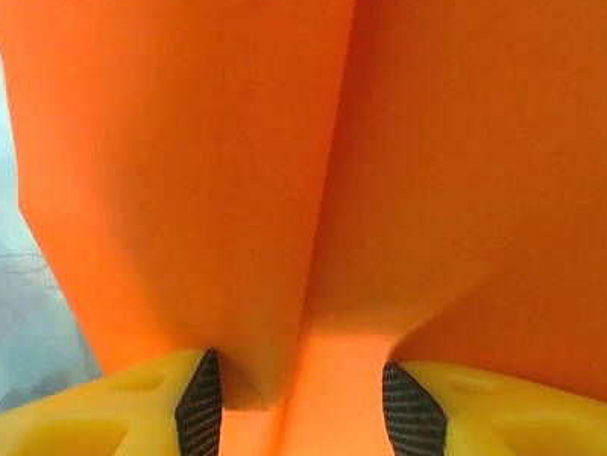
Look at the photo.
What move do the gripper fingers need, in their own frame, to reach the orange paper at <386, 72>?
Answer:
Expressed in the hand's own frame, the displacement to the orange paper at <386, 72> is 8 millimetres right, 51 millimetres up and 4 millimetres back.
